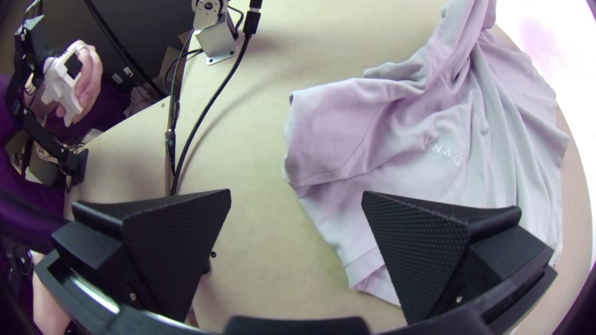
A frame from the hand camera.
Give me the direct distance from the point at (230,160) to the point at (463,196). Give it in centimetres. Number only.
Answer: 26.9
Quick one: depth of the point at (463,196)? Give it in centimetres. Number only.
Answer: 17.4
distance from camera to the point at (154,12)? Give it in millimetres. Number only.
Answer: 1029
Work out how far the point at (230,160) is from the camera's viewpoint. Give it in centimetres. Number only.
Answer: 23.9
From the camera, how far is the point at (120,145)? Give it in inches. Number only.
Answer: 11.4
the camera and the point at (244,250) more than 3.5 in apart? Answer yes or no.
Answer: yes
